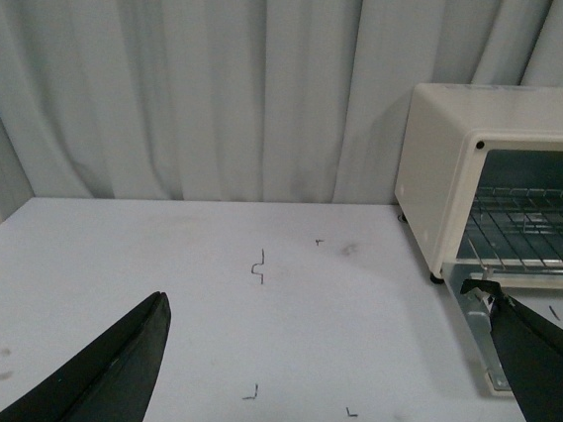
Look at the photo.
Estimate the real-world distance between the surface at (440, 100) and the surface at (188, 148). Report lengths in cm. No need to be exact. 35 centimetres
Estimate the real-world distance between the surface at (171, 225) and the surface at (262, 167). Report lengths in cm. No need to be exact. 16 centimetres
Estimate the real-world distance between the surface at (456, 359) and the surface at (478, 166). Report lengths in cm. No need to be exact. 19 centimetres
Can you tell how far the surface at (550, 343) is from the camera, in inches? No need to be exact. 3 inches
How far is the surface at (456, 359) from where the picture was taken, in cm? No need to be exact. 38 centimetres
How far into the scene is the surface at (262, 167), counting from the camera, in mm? 595 millimetres
